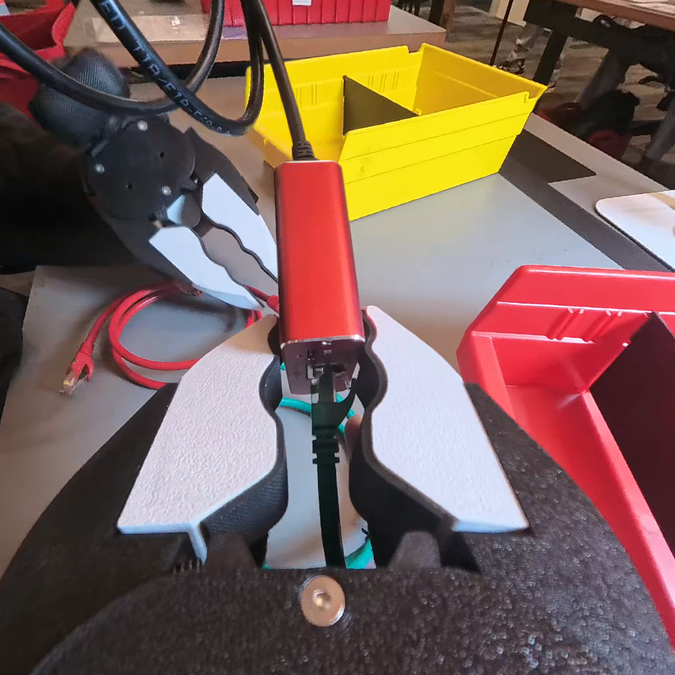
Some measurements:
* **Distance (the yellow bin near (430, 149), the red switch near (314, 254)) (cm):** 36.3
* **3D distance between the surface at (90, 561) and the red bin near (550, 330) (cm):** 26.1
* **the surface at (643, 93) z-depth (cm):** 253.6
* **the yellow bin near (430, 149) vs the red switch near (314, 254) nearer:** red switch
* **front-most of the red bin near (550, 330), the surface at (217, 61):** red bin near (550, 330)
* **nearest pick (the surface at (90, 561), the surface at (610, 317)):** surface at (90, 561)
* **range the surface at (245, 207) to the surface at (643, 93) (cm):** 342.0
